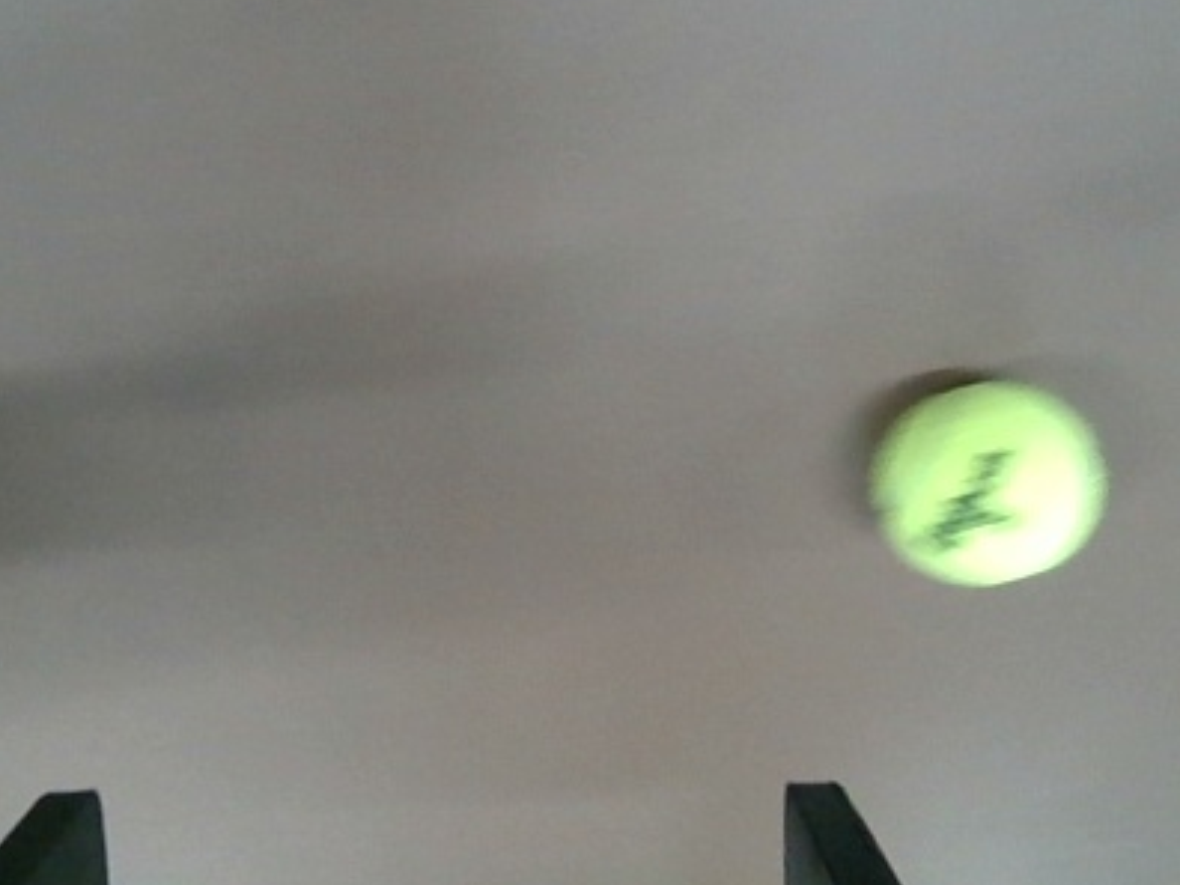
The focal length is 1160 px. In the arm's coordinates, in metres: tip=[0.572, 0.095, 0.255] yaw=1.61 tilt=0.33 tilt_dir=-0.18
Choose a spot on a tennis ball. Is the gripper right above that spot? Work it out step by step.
Tennis ball: at (987, 484)
Spot straight below the gripper: (537, 246)
Offset right in the picture ≈ 0.146 m
Offset up in the picture ≈ -0.060 m
Picture right, in the arm's axes = (cos(yaw), sin(yaw)) = (cos(1.61), sin(1.61)) = (-0.039, 0.999)
Picture up, in the arm's axes = (-sin(yaw), cos(yaw)) = (-0.999, -0.039)
Move = offset right × picture right + offset up × picture up = 0.146 × (-0.039, 0.999) + (-0.060) × (-0.999, -0.039) = (0.054, 0.148) m
Goal = tip + move = (0.572, 0.095) + (0.054, 0.148) = (0.626, 0.243) m
Distance to move = √(0.054² + 0.148²) = 0.158 m
Lined up (within 0.02 m)? 0.158 ≥ 0.02, so no
